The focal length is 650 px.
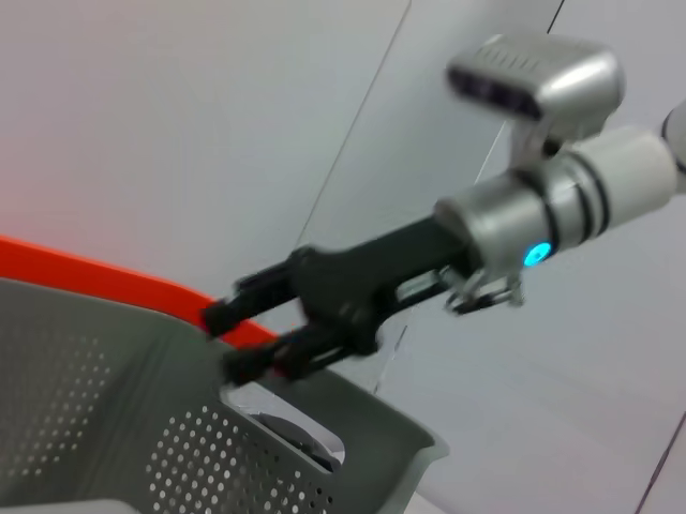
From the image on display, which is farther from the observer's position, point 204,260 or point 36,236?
point 204,260

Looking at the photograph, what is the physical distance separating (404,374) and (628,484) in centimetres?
33.5

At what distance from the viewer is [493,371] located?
94.2 centimetres

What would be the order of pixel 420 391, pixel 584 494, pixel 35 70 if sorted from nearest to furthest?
pixel 35 70, pixel 584 494, pixel 420 391

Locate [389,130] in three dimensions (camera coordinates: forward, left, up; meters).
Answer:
(0.754, -0.062, 0.152)

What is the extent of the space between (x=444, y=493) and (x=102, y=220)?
0.678m

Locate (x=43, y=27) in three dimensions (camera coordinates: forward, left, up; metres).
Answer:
(0.392, 0.174, 0.140)

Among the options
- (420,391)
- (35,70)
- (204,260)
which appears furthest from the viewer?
(420,391)

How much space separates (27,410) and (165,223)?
0.173 m

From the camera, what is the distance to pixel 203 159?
53.6cm

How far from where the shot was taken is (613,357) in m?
0.867

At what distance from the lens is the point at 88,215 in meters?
0.469

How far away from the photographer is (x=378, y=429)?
1.431 feet

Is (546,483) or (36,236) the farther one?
(546,483)

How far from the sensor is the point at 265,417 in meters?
0.541

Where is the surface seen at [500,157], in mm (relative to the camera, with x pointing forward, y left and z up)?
(965, -241, 153)

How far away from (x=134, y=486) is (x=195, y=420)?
69 mm

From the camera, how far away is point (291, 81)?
58.5 cm

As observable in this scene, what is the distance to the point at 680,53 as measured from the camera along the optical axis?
2.725 ft

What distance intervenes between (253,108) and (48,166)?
188 millimetres

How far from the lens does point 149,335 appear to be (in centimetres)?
49.8

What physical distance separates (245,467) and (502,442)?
54.3cm
